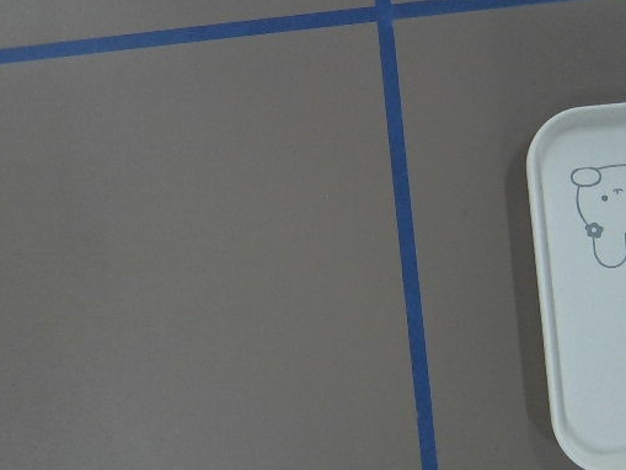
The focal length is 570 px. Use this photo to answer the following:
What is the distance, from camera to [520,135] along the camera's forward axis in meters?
0.355

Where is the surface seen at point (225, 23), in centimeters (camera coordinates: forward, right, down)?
(36.6, -5.6, -13.6)

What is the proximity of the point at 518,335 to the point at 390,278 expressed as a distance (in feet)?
0.284

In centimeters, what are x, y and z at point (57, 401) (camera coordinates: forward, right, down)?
(37.3, -16.5, 10.8)

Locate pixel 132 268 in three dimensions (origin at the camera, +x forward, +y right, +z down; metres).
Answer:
(0.370, -0.116, 0.022)

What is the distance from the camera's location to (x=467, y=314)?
1.172 feet

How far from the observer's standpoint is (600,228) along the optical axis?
0.351 metres

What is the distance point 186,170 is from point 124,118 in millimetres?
53

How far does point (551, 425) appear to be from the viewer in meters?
0.354

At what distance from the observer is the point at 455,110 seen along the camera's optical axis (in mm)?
358

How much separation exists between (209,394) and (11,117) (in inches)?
8.73

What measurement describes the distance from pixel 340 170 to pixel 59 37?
0.666ft

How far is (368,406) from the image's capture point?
361mm

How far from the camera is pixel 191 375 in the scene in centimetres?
36.8

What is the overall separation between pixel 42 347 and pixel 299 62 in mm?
248

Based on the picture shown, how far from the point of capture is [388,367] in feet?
1.182

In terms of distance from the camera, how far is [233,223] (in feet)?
1.202

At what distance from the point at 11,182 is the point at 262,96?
174 millimetres
